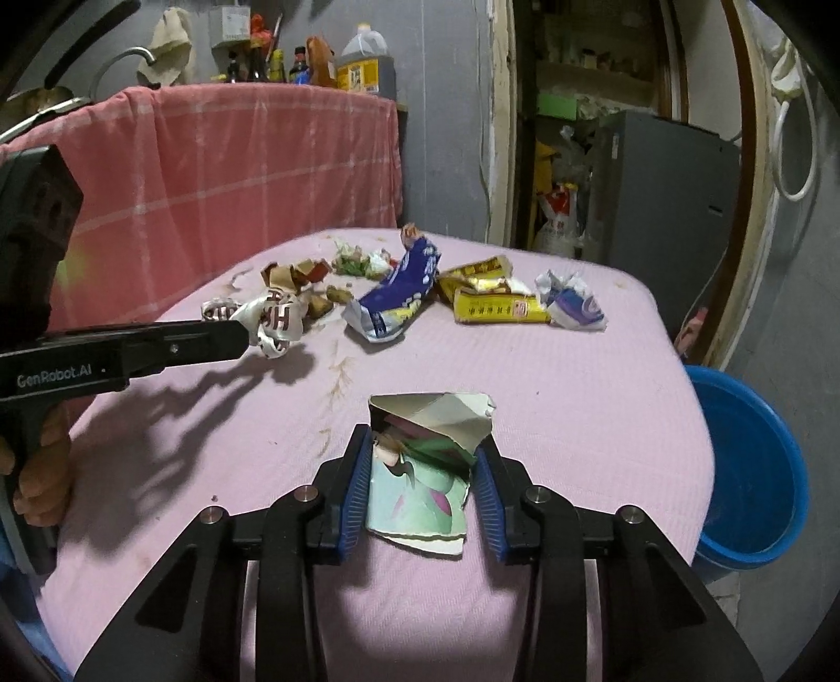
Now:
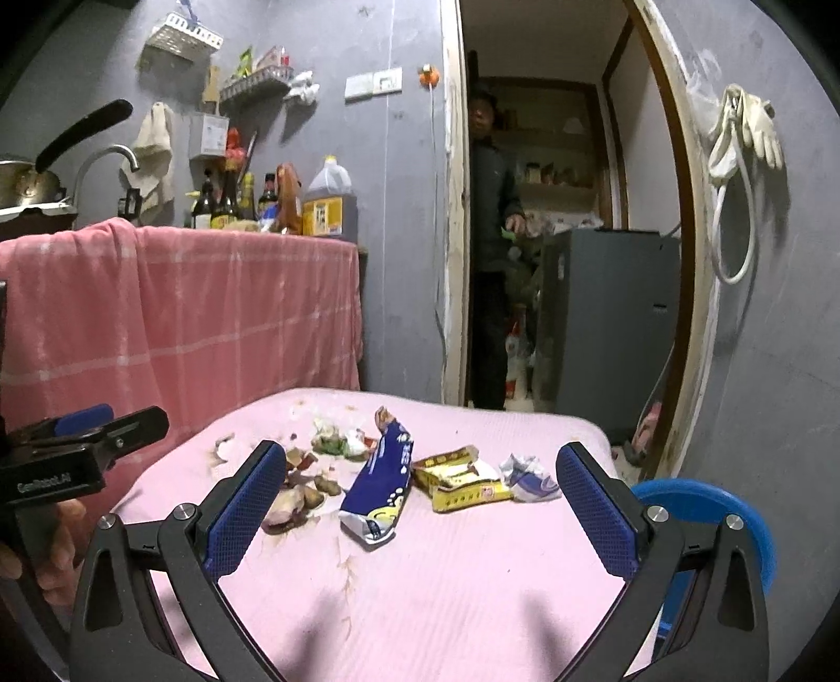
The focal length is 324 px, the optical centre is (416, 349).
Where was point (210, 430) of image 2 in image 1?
[233, 270]
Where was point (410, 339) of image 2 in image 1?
[453, 195]
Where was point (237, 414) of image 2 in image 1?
[262, 255]
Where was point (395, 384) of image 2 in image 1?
hidden
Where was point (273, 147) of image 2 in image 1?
[302, 23]
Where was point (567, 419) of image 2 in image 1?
[615, 272]
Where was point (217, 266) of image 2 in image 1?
[240, 114]
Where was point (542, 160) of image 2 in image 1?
[598, 48]
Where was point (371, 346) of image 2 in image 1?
[412, 203]
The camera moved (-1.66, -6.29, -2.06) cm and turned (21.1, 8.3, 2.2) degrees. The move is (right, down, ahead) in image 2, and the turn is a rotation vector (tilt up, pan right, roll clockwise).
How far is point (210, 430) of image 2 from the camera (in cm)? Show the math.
In image 1: (233, 270)
Lens distortion: too large to triangulate
Depth: about 31.7 cm
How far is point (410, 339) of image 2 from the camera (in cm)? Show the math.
In image 1: (453, 195)
Lens distortion: too large to triangulate
Depth: about 83.2 cm
